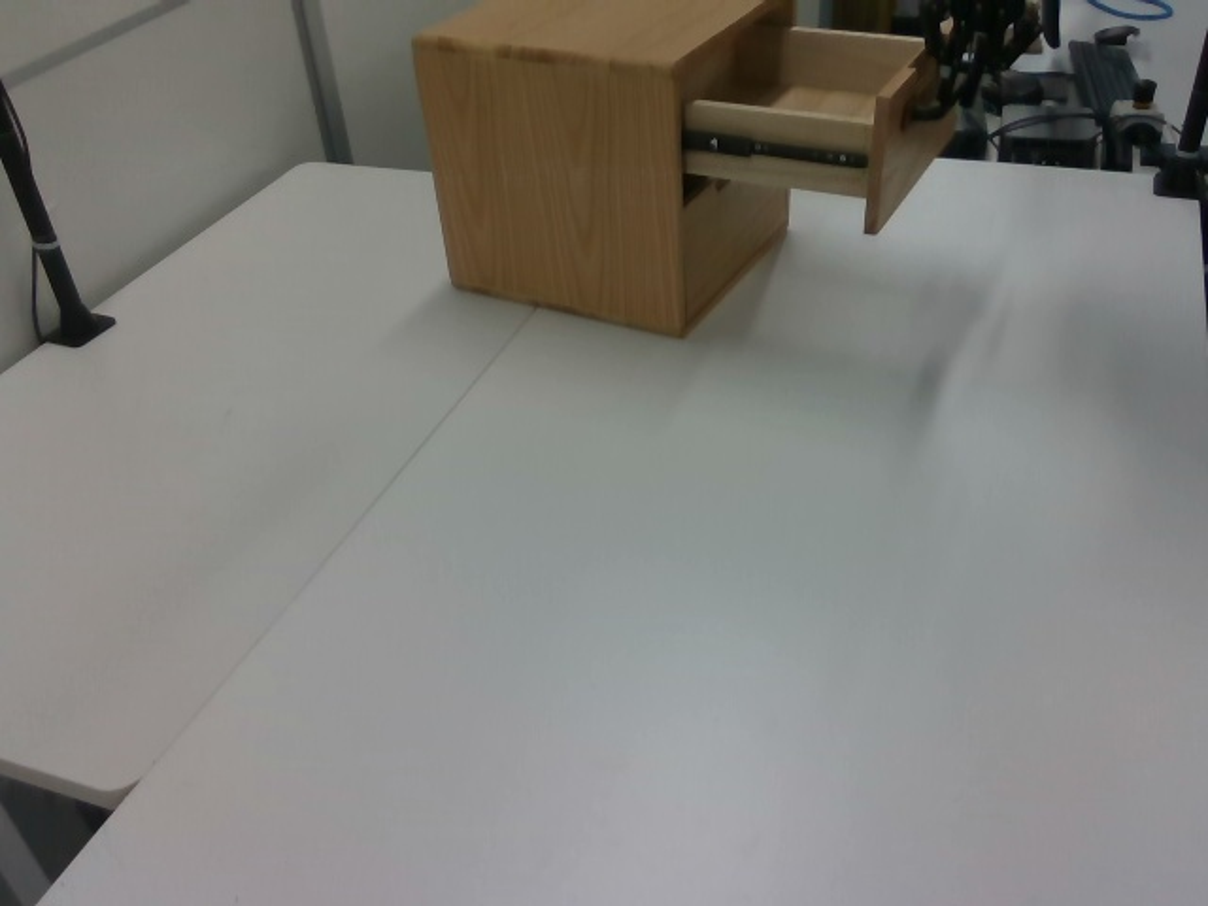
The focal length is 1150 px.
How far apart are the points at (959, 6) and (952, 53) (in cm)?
4.8
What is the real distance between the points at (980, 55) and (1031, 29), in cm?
5.6
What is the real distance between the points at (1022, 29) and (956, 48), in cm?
7.4
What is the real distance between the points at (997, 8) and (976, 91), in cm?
8.6
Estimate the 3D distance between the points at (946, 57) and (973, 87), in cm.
4.5
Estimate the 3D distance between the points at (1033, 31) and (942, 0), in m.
0.105
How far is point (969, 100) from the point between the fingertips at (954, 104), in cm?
1.7
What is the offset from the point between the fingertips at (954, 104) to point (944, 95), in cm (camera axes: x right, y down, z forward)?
-1.4, -0.7, -1.2
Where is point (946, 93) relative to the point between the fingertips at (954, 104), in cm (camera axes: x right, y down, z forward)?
-1.3, -0.7, -1.6
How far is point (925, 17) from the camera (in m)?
1.219
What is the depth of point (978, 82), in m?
1.244
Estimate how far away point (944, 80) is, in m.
1.244
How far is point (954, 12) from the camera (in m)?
1.211
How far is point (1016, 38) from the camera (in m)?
1.233
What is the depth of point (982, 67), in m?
1.235
